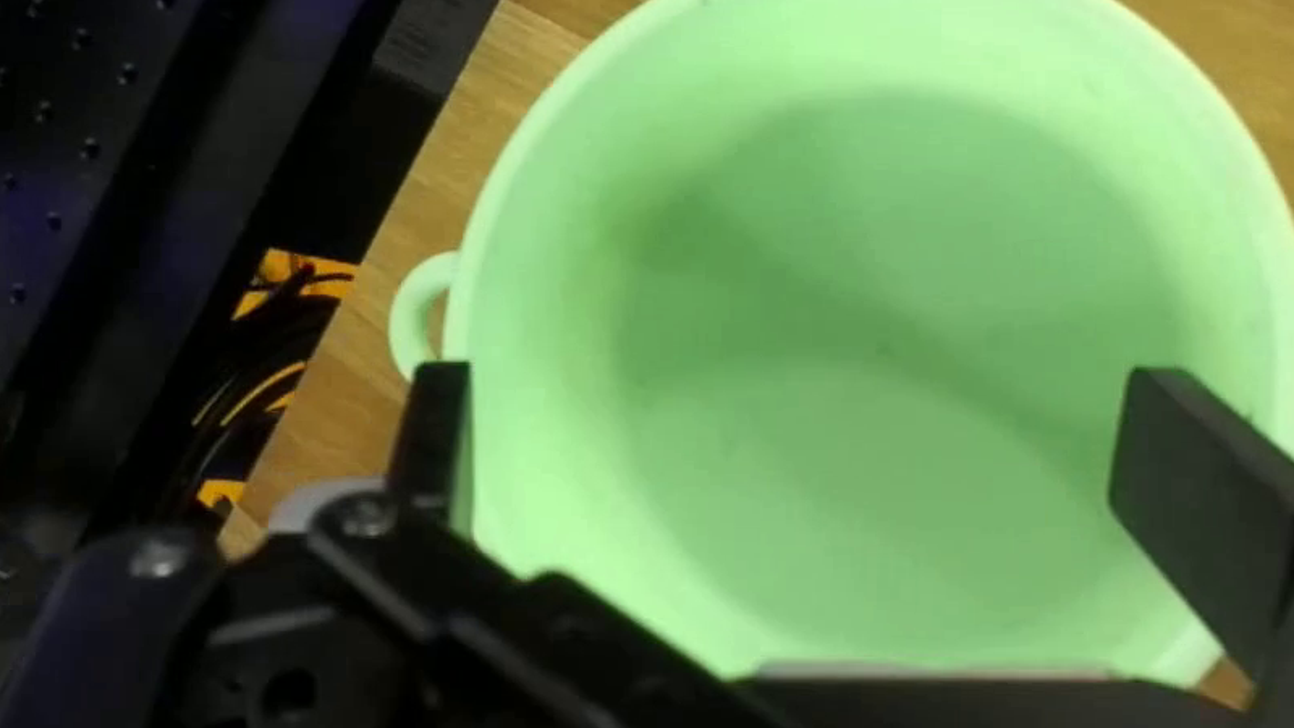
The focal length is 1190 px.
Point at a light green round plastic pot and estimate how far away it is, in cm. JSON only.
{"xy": [883, 201], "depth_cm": 25.4}
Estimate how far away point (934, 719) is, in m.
0.091
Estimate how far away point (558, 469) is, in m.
0.256
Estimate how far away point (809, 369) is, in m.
0.259
